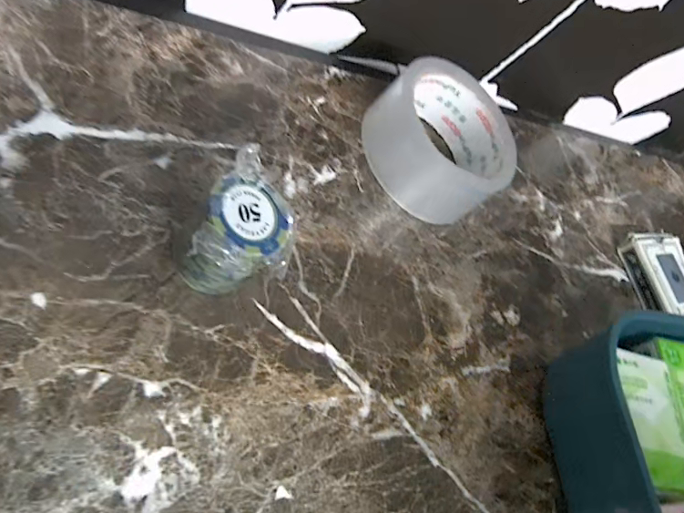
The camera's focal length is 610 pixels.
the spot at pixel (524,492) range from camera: 37 centimetres
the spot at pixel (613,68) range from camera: 56 centimetres
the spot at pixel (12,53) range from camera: 29 centimetres
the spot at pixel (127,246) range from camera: 29 centimetres
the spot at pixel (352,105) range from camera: 42 centimetres
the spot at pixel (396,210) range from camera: 41 centimetres
